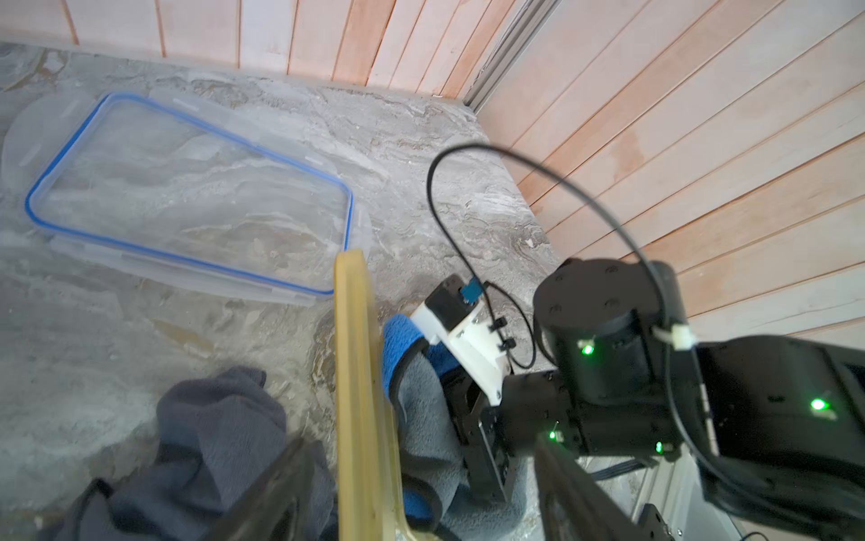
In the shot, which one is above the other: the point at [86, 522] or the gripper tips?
The gripper tips.
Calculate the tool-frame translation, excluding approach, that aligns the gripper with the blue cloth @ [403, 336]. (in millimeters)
Left by 15 millimeters, down by 47 millimeters.
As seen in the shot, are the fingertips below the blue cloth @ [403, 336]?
Yes.
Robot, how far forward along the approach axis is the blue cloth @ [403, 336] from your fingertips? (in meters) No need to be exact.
Approx. 0.11 meters.
